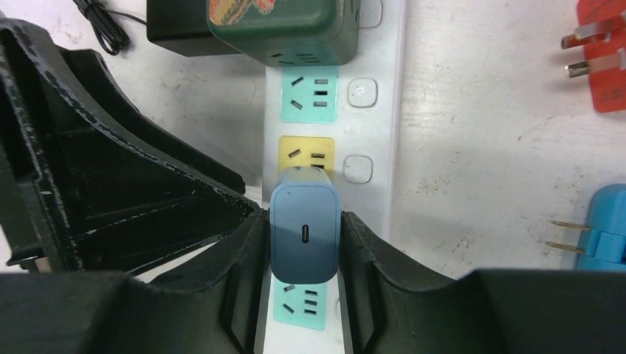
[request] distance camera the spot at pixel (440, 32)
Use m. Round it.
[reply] I'd estimate 0.19 m.
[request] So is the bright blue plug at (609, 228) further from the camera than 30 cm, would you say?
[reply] No
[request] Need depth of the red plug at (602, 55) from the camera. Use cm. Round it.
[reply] That's 15 cm.
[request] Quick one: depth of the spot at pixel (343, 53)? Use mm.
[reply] Roughly 155 mm.
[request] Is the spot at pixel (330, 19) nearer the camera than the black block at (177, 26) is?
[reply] Yes
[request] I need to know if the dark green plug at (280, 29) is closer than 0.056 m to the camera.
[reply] No
